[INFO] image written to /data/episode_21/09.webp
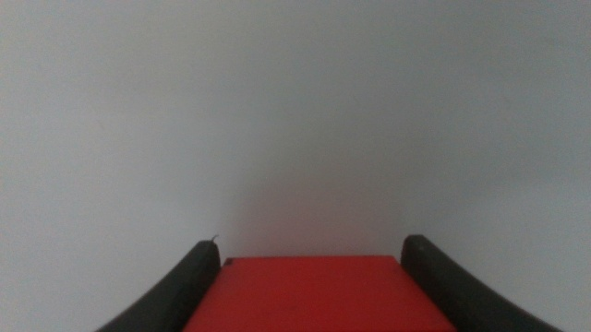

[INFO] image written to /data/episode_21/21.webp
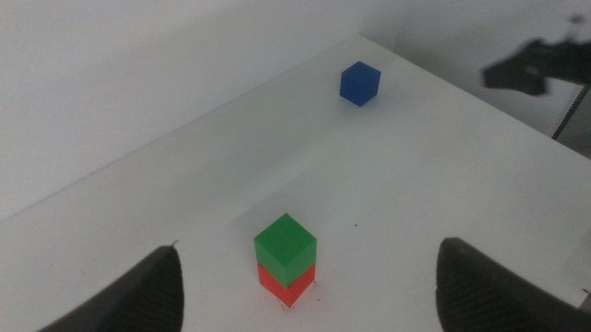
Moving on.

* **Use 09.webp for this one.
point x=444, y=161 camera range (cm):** 15
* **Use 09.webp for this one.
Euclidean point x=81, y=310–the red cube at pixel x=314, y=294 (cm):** 9
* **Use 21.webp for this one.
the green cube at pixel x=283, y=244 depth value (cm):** 46
